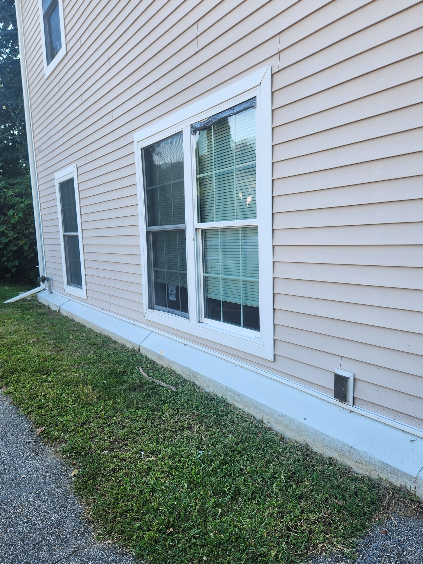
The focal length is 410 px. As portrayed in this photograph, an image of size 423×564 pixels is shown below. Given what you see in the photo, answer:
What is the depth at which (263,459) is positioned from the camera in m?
2.27

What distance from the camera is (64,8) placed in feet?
18.7

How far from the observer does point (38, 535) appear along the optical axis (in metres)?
1.81

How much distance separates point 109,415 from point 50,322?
3.61m

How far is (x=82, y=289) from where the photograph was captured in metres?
6.31

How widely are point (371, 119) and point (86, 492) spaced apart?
95.9 inches

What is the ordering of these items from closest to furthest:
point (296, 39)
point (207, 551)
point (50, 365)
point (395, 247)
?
point (207, 551)
point (395, 247)
point (296, 39)
point (50, 365)

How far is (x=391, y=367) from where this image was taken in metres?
2.11

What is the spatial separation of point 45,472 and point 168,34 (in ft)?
11.7

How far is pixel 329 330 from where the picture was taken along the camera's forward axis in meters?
2.42

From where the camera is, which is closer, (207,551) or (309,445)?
(207,551)

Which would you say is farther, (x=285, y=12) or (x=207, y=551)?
(x=285, y=12)

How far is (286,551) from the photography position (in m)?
1.61

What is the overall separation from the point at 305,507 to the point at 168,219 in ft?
9.36

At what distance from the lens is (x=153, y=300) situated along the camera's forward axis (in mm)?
4392

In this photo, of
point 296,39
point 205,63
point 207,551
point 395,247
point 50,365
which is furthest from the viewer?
point 50,365

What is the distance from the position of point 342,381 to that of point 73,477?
1636 millimetres

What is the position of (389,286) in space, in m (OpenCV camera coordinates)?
(0.92, 0.03, 2.09)

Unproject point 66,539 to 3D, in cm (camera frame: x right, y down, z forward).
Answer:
(-65, 117, 178)

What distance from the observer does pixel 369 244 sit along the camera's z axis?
7.13 ft

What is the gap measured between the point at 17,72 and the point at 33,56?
9012 mm

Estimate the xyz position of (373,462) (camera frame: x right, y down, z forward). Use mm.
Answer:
(832, 926, 2035)

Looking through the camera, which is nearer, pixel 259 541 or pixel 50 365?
pixel 259 541
